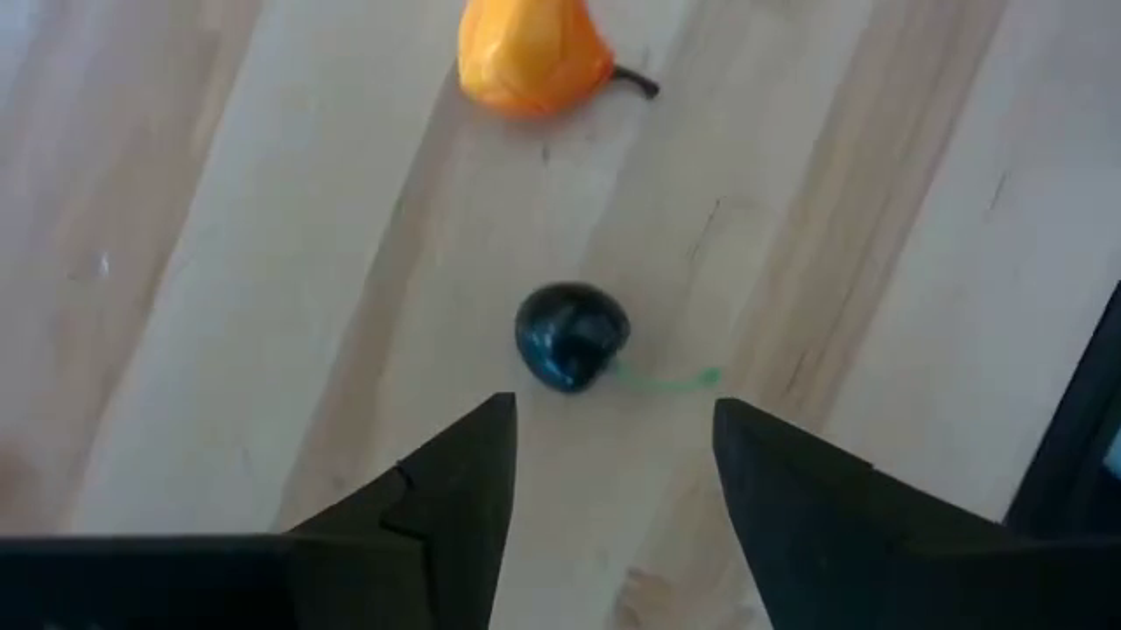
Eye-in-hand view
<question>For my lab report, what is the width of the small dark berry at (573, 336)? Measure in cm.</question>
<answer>about 2.5 centimetres</answer>
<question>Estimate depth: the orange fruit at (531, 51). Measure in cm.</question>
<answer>about 11.4 centimetres</answer>
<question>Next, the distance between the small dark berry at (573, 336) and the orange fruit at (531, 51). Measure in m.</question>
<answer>about 0.060 metres</answer>
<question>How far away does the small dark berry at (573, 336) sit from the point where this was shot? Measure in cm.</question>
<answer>about 12.9 centimetres</answer>
